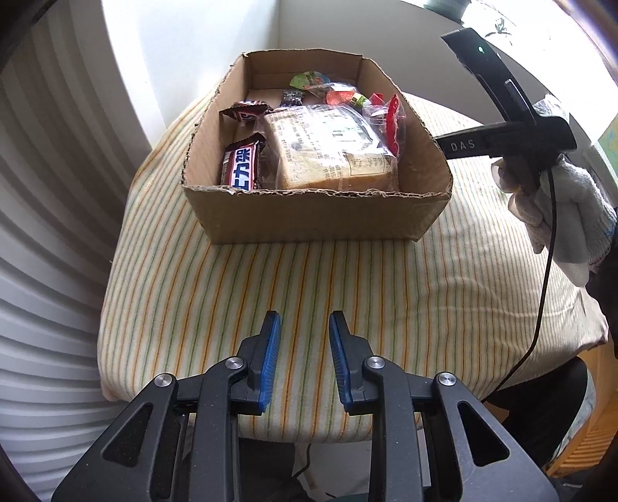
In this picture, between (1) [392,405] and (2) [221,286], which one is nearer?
(1) [392,405]

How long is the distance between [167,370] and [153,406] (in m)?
0.090

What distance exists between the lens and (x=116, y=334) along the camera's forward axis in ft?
0.415

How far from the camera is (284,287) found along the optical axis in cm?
15.1

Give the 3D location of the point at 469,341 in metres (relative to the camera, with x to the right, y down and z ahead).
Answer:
(0.127, 0.065, 0.140)

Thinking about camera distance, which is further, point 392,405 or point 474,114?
point 474,114

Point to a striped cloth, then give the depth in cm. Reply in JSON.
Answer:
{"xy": [270, 290], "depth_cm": 15.0}

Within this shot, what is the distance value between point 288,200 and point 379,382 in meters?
0.089

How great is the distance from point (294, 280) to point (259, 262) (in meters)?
0.027

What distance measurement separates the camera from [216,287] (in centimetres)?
14.7

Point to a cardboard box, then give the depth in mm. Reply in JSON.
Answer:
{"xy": [309, 216], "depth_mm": 131}

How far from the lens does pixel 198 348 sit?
13.0 cm

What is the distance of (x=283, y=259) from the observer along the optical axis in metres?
0.159

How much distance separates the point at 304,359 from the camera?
0.132 metres

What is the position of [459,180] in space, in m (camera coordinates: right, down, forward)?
(0.177, -0.086, 0.218)

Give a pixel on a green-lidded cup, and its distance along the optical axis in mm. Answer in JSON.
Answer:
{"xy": [307, 79], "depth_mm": 240}

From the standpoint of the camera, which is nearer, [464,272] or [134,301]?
[134,301]

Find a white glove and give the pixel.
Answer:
[560,209]

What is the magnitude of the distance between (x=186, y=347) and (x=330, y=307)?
0.096 m

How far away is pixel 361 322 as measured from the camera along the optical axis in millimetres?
144

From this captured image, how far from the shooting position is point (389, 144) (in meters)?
0.156
